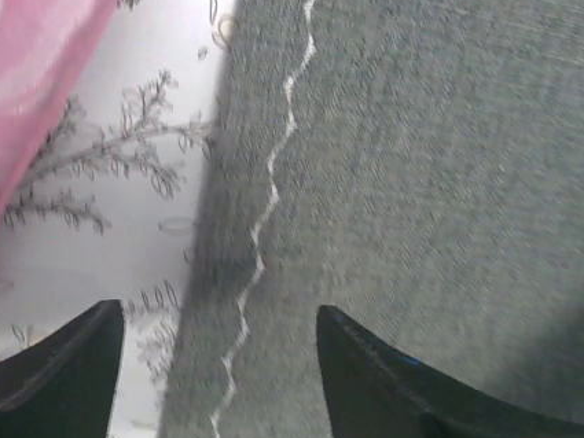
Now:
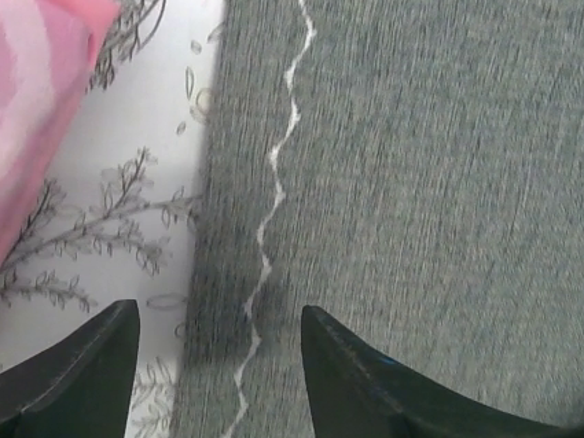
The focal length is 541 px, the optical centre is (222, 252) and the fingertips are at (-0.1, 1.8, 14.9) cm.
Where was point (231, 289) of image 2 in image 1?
[240, 215]
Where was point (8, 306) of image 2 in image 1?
[23, 225]
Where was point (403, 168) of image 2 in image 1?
[405, 106]
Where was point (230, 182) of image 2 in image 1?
[247, 109]
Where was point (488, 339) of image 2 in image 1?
[467, 275]
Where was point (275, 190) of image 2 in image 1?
[287, 120]
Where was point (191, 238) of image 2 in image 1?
[206, 163]
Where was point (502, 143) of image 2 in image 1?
[494, 89]
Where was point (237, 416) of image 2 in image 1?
[238, 340]
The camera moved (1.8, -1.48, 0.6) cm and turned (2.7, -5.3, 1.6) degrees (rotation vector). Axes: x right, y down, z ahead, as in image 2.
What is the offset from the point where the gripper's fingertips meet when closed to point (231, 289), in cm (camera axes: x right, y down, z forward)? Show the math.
In image 1: (240, 215)
Lens distortion: small
Corrected for the turn = (240, 215) rotated by (-2.7, 5.3, -1.6) degrees = (290, 239)
Parallax in x = 290 - 231 = 59 px
Pixels from centre = 290 - 222 = 68 px
Depth = (focal length * move right - pixels from centre * move ahead) / parallax = (541 * 1.8 - 68 * 0.6) / 59 = (973.8 - 40.8) / 59 = 933 / 59 = 15.8 cm
Right of the camera = (x - centre x) * depth / focal length = (231 - 222) * 15.8 / 541 = 0.3 cm
Down from the camera = (y - centre y) * depth / focal length = (289 - 252) * 15.8 / 541 = 1.1 cm
Offset = (right, down, depth) - fingertips = (0.3, 1.1, 15.8) - (-0.1, 1.8, 14.9) = (0.4, -0.7, 0.9) cm
Would the fingertips close on that exact spot? maybe
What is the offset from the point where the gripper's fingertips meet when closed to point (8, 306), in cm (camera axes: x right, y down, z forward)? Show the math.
In image 1: (23, 225)
Lens distortion: small
Corrected for the turn = (23, 225) rotated by (-2.7, 5.3, -1.6) degrees = (78, 256)
Parallax in x = 78 - 8 = 70 px
Pixels from centre = 78 - 222 = -144 px
Depth = (focal length * move right - pixels from centre * move ahead) / parallax = (541 * 1.8 - (-144) * 0.6) / 70 = (973.8 - (-86.4)) / 70 = 1060.2 / 70 = 15.1 cm
Right of the camera = (x - centre x) * depth / focal length = (8 - 222) * 15.1 / 541 = -6.0 cm
Down from the camera = (y - centre y) * depth / focal length = (306 - 252) * 15.1 / 541 = 1.5 cm
Offset = (right, down, depth) - fingertips = (-6.0, 1.5, 15.1) - (-0.1, 1.8, 14.9) = (-5.9, -0.3, 0.2) cm
Would the fingertips close on that exact spot? no
